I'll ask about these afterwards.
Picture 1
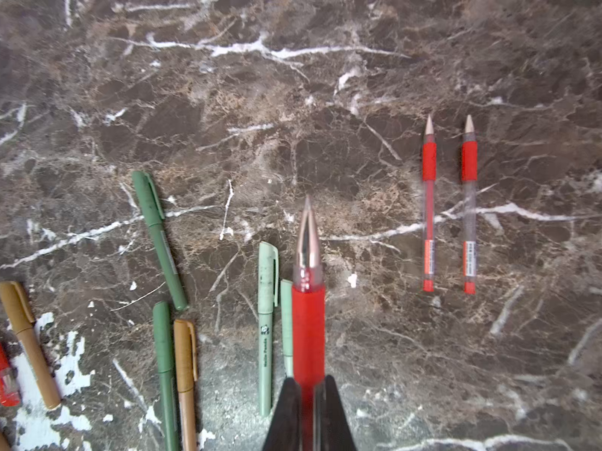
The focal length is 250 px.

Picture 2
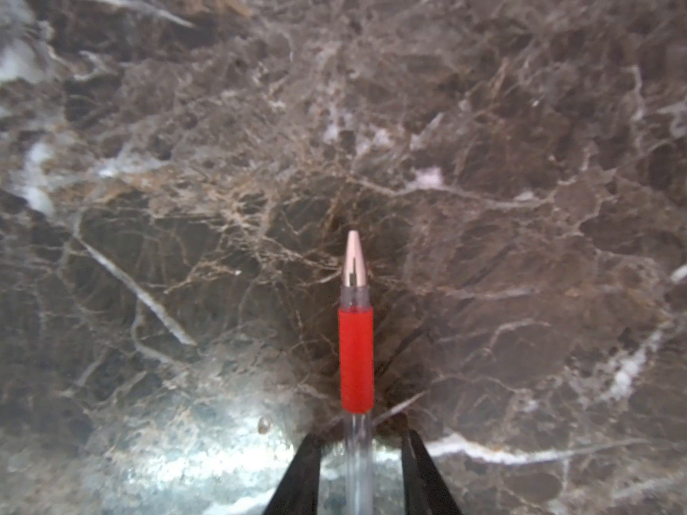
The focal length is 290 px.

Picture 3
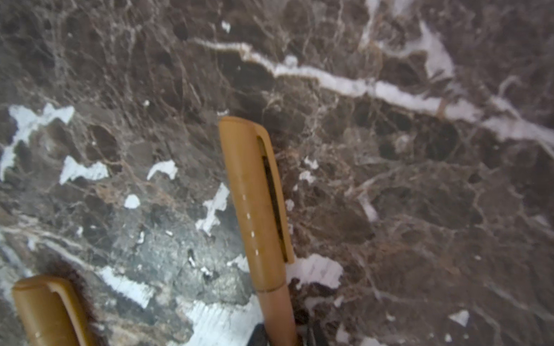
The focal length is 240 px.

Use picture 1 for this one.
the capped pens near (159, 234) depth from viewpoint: 24.7 cm
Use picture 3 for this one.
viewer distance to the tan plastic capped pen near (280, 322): 8.4 cm
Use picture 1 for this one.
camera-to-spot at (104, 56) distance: 29.5 cm
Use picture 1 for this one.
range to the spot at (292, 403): 7.7 cm
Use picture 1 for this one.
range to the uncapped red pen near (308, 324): 7.9 cm
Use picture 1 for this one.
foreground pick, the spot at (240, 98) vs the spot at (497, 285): the spot at (497, 285)
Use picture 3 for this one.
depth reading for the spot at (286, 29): 8.8 cm
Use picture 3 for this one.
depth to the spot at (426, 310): 9.0 cm
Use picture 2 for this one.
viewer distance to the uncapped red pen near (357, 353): 8.6 cm
